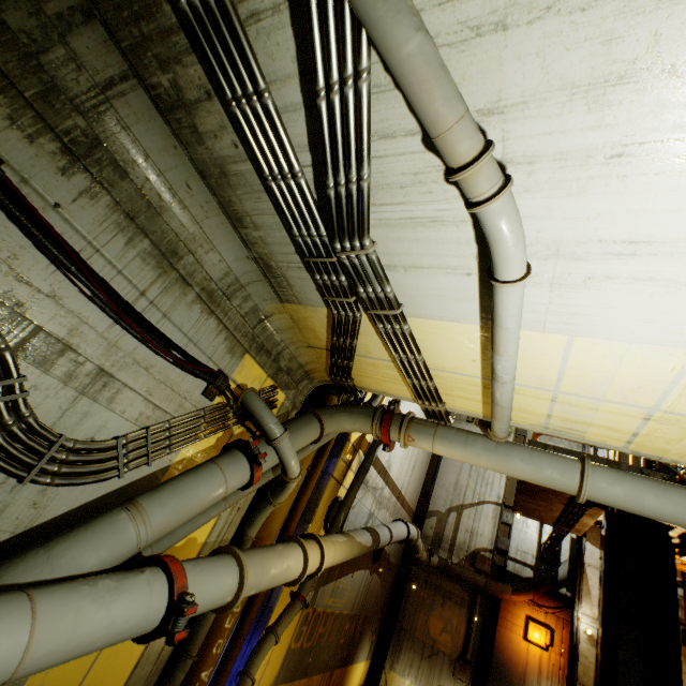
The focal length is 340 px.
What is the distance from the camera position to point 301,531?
743cm

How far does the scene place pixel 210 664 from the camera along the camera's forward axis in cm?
497

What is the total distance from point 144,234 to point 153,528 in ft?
9.65

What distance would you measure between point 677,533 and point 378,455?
6686 millimetres

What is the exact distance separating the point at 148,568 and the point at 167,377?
1.89m

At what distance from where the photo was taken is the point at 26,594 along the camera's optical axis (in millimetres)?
2277

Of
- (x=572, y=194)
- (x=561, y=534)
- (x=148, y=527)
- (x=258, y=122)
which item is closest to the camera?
(x=572, y=194)

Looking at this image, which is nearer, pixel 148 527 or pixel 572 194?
pixel 572 194

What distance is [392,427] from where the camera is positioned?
5871mm

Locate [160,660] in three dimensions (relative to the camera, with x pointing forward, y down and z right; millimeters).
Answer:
(4512, 4180, -2404)

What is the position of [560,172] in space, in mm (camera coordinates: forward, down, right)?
(2184, -1088, 1382)

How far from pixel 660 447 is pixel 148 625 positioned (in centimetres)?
558

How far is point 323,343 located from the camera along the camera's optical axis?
17.7ft

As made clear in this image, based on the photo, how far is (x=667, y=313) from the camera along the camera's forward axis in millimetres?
2652

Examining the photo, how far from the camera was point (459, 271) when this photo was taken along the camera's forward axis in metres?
3.16

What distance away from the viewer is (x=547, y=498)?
9648 mm

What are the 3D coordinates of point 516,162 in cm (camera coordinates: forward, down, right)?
(224, -118, 113)

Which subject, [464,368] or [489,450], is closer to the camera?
[464,368]

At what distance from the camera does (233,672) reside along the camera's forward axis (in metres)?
6.28

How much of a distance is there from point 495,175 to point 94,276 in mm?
3412

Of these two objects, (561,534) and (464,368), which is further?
(561,534)

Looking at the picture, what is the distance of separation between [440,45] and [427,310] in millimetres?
2290

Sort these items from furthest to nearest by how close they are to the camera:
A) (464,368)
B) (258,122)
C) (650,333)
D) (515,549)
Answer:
(515,549) → (464,368) → (650,333) → (258,122)
